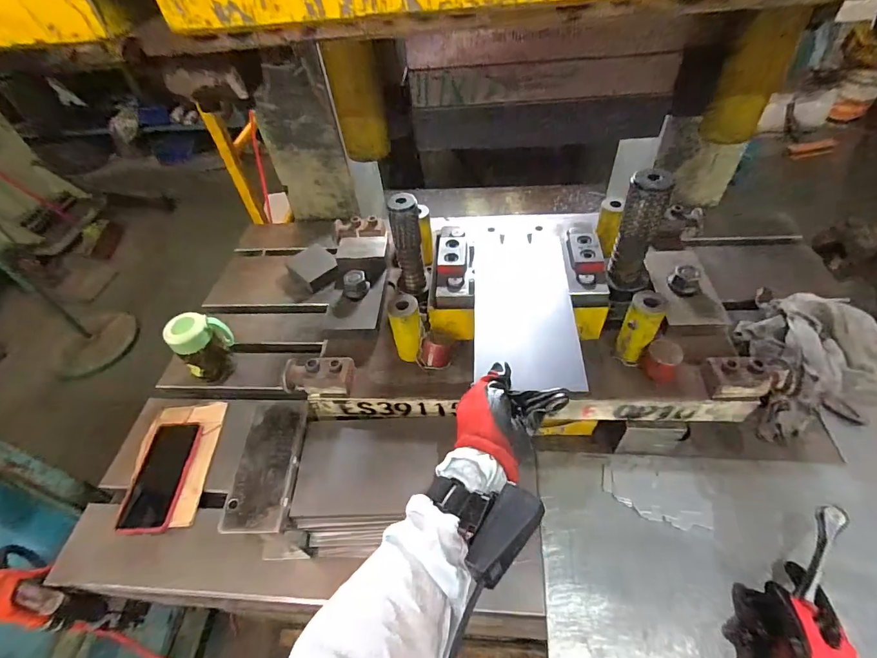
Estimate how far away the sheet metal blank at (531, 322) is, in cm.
53.8
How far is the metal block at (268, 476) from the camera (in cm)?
52.2
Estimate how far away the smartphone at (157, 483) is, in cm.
63.2
